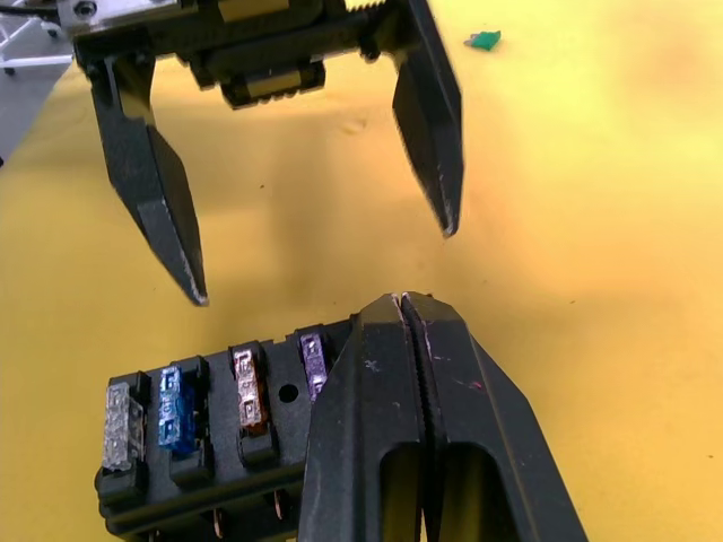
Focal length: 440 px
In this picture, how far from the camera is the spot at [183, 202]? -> 12.6 cm
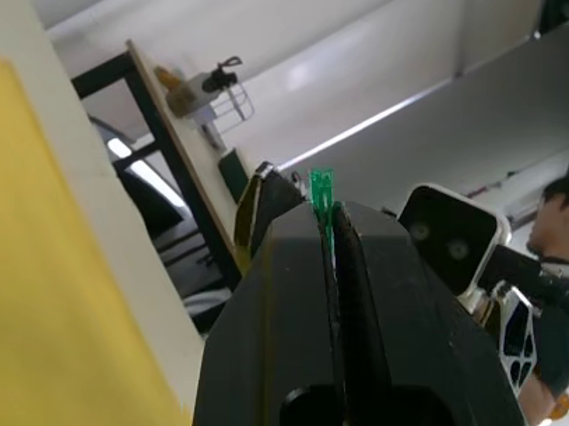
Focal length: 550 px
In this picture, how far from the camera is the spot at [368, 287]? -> 7.1 cm
